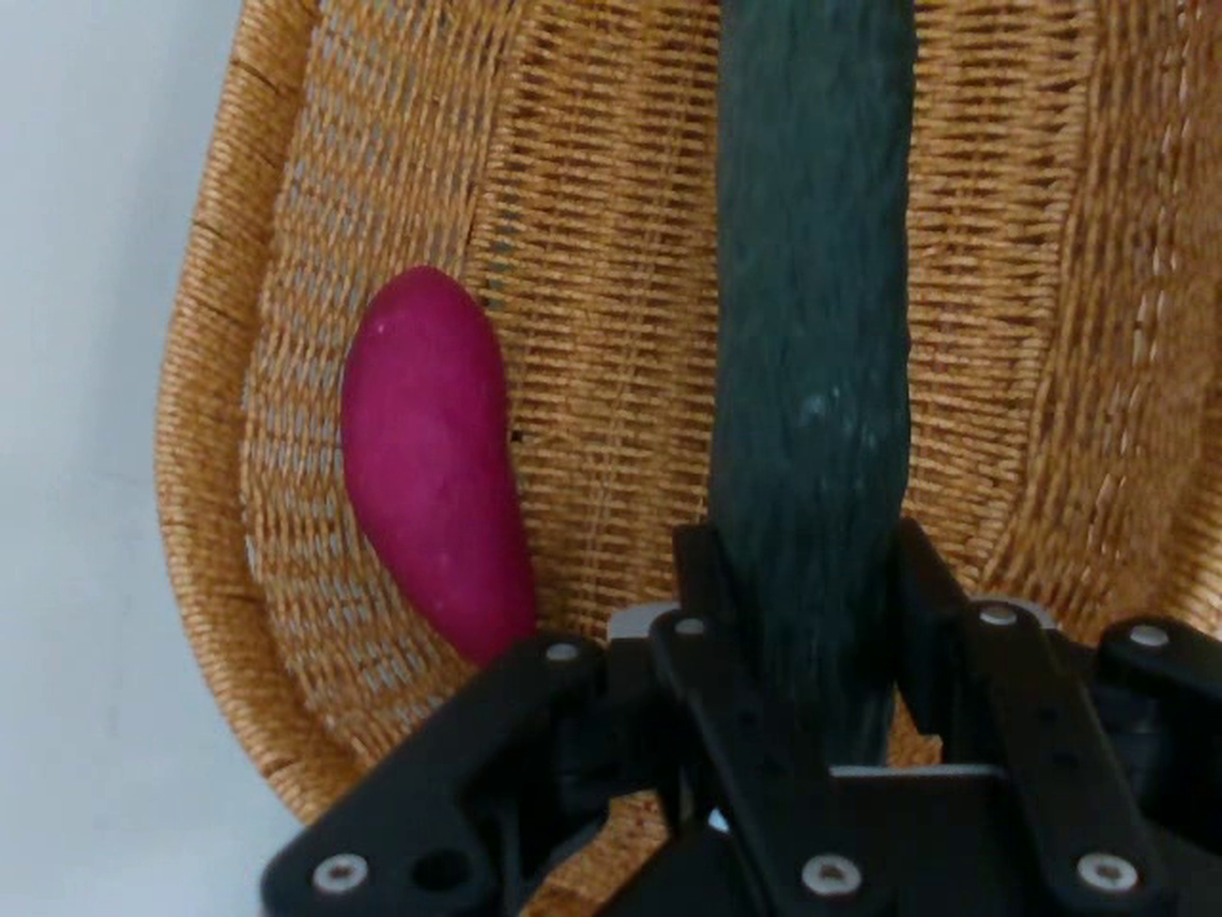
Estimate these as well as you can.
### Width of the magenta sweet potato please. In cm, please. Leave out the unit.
4

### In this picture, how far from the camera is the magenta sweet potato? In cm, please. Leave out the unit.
31

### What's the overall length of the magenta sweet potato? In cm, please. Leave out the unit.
11

